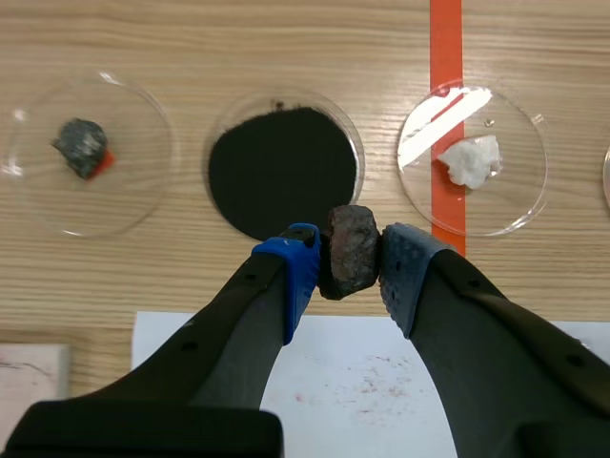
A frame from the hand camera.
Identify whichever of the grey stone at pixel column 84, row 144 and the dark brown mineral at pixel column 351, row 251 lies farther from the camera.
The grey stone
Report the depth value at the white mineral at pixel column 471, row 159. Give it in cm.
20.4cm
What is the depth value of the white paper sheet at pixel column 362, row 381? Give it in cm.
20.1cm
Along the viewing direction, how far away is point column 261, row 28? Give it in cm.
21.8cm
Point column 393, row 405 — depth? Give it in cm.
20.1cm
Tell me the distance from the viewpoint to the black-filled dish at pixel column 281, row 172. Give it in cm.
20.6cm
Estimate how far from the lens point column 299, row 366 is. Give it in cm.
20.0cm
